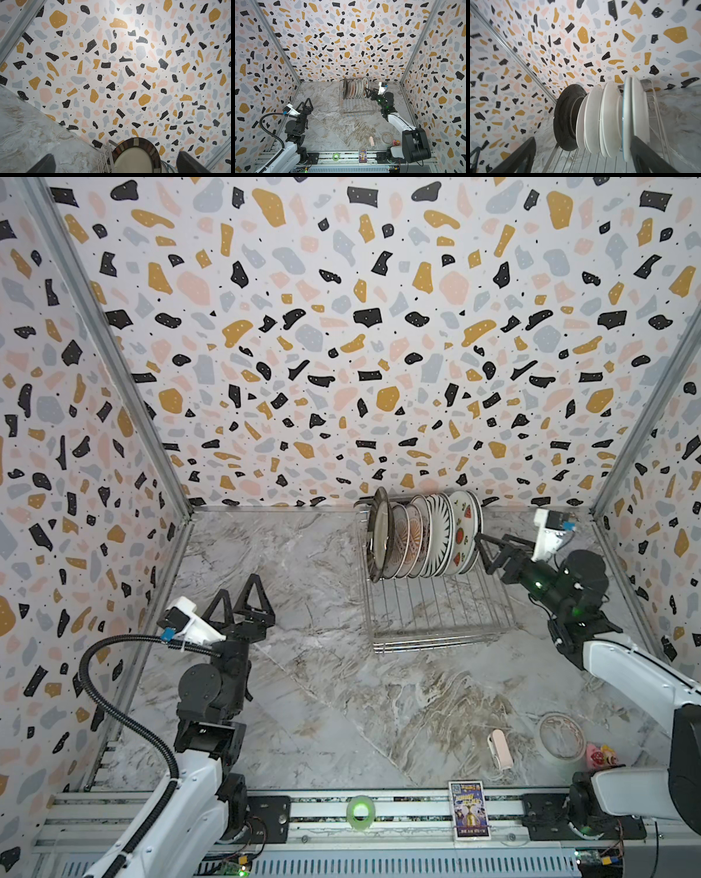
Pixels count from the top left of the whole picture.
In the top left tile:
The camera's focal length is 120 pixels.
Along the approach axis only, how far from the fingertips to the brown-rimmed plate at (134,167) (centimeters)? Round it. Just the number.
22
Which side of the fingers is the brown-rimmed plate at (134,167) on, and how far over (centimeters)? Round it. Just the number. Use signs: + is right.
7
